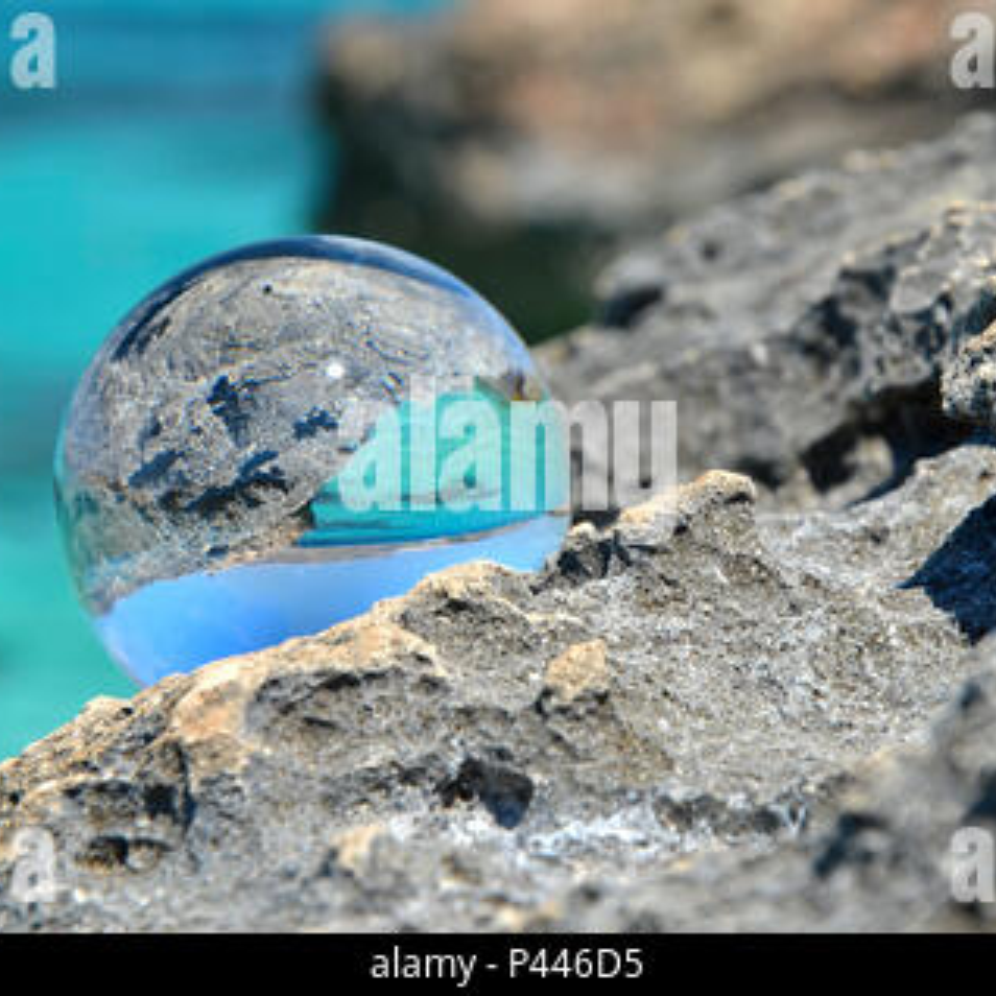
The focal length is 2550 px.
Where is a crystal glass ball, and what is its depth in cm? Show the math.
Location: (295, 452)
Endpoints: (64, 527), (534, 371)
Size in pixels = √((534 - 64)² + (527 - 371)²) = 495 px
True size ≈ 7.8 cm
Depth = focal length · true size / size in pixels = 2550 · 7.8 / 495 = 40.2 cm
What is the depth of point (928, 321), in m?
0.449
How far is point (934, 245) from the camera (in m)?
0.465
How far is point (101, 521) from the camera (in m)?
0.407
